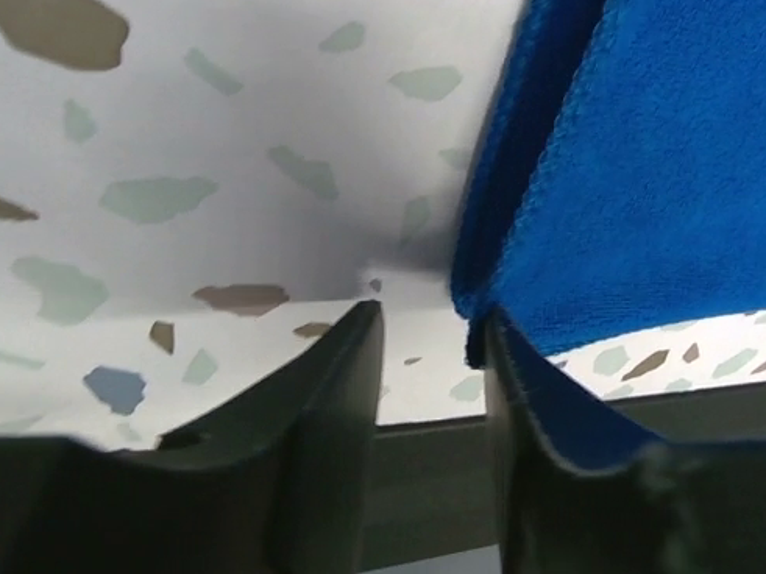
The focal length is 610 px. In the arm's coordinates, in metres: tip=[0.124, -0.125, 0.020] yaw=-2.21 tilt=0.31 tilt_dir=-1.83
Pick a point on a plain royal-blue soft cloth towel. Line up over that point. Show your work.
Plain royal-blue soft cloth towel: at (743, 152)
Spot straight below the gripper: (417, 274)
Error right in the image ≈ 0.085 m
Error up in the image ≈ 0.027 m
Image right, in the arm's axes = (cos(yaw), sin(yaw)) = (cos(-2.21), sin(-2.21)) = (-0.597, -0.803)
Image up, in the arm's axes = (-sin(yaw), cos(yaw)) = (0.803, -0.597)
Move = error right * image right + error up * image up = 0.085 * (-0.597, -0.803) + 0.027 * (0.803, -0.597) = (-0.029, -0.084) m
Goal = tip + move = (0.124, -0.125) + (-0.029, -0.084) = (0.095, -0.209) m
Distance to move = sqrt((-0.029)^2 + (-0.084)^2) = 0.089 m
Lined up before moving (within 0.02 m)? 0.089 >= 0.02, so no
